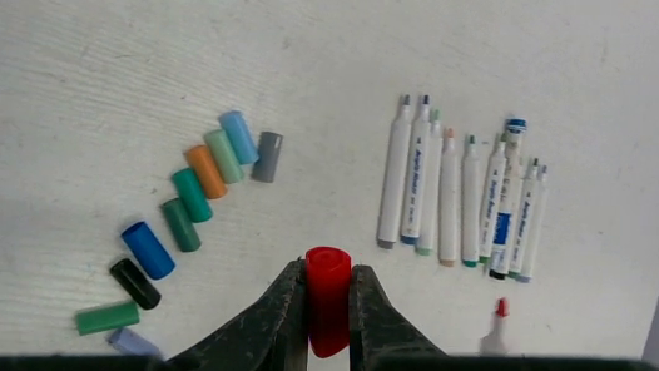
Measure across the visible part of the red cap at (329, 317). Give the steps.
True size ≈ 3.1 cm
Edges: (329, 247), (329, 356)
Size in pixels = 356 − 247 = 109 px
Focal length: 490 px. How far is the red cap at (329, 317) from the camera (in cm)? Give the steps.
Depth = focal length × true size / size in pixels = 490 × 3.1 / 109 = 13.9 cm
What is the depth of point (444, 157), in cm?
38.4
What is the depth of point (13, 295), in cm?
24.5
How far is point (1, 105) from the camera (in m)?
0.228
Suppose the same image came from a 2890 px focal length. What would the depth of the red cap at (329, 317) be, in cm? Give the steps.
Depth = focal length × true size / size in pixels = 2890 × 3.1 / 109 = 82.2 cm
